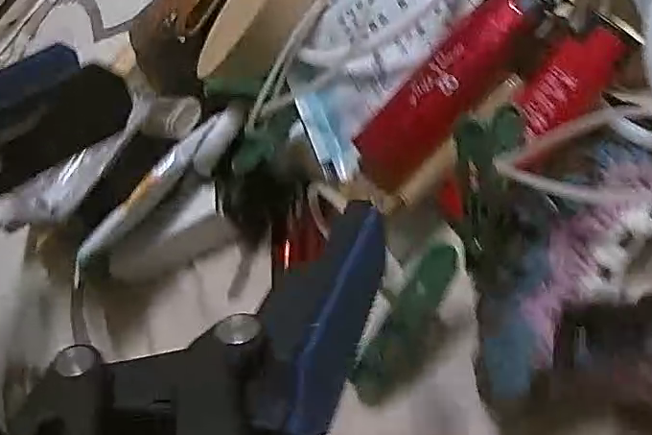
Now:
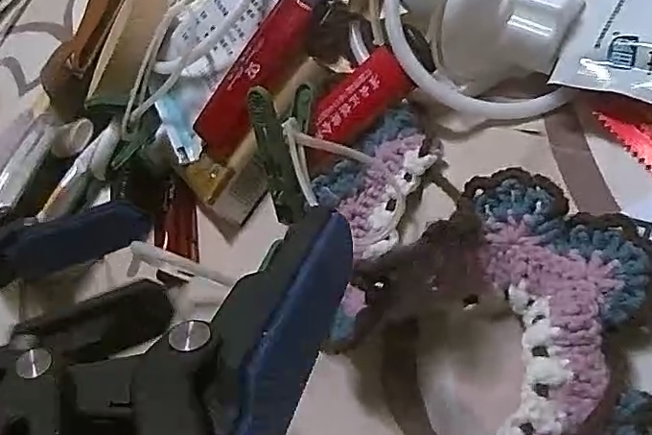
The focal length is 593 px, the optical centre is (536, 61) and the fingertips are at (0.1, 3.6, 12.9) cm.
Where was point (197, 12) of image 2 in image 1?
out of view
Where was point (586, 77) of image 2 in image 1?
out of view
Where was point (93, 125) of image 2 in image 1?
[202, 107]
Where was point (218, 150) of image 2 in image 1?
[382, 172]
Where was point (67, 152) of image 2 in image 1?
[163, 134]
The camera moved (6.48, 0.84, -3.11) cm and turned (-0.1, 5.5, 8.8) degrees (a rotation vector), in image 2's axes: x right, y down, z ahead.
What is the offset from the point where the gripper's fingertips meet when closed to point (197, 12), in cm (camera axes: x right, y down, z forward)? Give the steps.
Match in image 1: out of view, so can't triangulate
Estimated depth ≈ 23.6 cm
Right of the camera ≈ -15.3 cm
Down from the camera ≈ -2.2 cm
Offset = (right, down, depth) − fingertips = (-15.3, -2.2, 23.6) − (0.1, 3.6, 12.9) = (-15.4, -5.8, 10.7) cm
Would the fingertips close on that exact spot? no
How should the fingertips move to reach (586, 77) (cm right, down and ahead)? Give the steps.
Match in image 1: out of view, so can't triangulate
Estimated depth ≈ 17.5 cm
Right of the camera = (x − centre x) × depth ÷ focal length = (586 − 536) × 17.5 ÷ 593 = 1.5 cm
Down from the camera = (y − centre y) × depth ÷ focal length = (77 − 61) × 17.5 ÷ 593 = 0.5 cm
Offset = (right, down, depth) − fingertips = (1.5, 0.5, 17.5) − (0.1, 3.6, 12.9) = (1.4, -3.1, 4.6) cm
Would the fingertips close on that exact spot? no
